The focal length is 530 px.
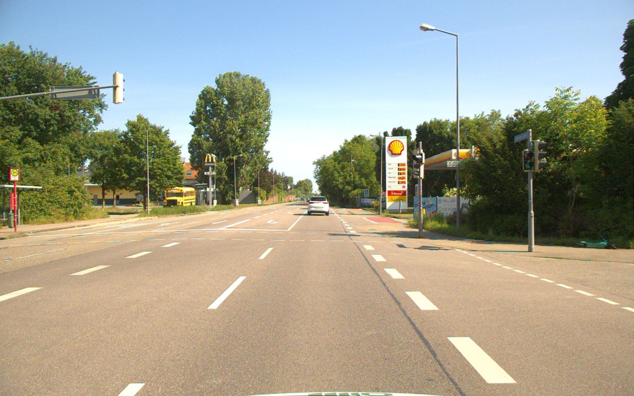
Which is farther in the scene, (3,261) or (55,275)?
(3,261)

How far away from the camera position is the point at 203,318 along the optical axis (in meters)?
6.66

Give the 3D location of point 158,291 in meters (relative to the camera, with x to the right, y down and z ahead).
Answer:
(-2.66, 1.50, 8.68)

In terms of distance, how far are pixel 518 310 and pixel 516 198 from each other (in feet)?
48.0

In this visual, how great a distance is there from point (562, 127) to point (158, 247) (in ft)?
48.8

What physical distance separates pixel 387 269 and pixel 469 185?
12717 millimetres

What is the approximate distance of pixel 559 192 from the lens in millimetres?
21134

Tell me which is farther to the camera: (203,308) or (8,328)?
(203,308)

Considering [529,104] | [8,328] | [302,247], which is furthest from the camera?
[529,104]

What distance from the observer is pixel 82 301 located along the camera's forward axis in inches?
306

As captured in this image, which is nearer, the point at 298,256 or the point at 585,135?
the point at 298,256

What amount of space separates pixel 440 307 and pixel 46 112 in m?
44.2

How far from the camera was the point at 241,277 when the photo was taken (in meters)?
10.2

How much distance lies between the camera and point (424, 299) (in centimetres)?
812

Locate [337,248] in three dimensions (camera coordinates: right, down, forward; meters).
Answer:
(0.46, 1.55, 16.14)

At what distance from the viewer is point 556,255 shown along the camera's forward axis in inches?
577

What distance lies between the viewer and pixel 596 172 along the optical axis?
62.4 feet

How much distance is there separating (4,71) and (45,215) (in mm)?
15012

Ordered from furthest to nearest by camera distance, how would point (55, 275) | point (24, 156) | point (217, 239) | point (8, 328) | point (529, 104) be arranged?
point (24, 156) > point (529, 104) > point (217, 239) > point (55, 275) > point (8, 328)

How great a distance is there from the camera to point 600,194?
1913cm

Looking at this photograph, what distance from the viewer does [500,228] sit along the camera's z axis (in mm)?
21664

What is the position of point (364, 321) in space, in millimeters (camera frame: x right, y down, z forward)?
(522, 1504, 6652)

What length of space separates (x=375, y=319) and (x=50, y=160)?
45.8 meters
